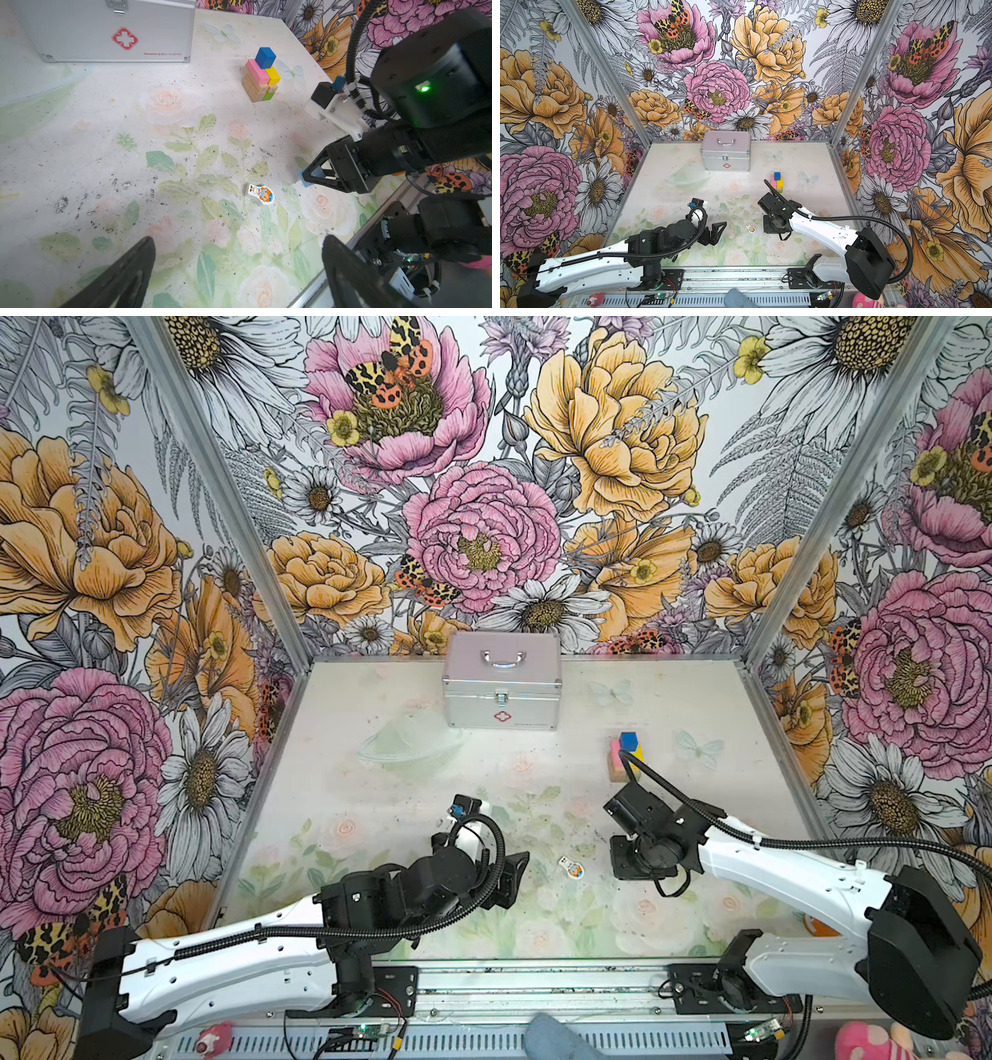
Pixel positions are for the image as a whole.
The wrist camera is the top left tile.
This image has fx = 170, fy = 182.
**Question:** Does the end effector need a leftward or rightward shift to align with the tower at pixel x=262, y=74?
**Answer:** Right

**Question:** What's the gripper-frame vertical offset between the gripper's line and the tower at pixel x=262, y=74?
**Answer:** Up: 5.2 centimetres

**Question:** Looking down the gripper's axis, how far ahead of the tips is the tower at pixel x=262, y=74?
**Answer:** 35.4 centimetres

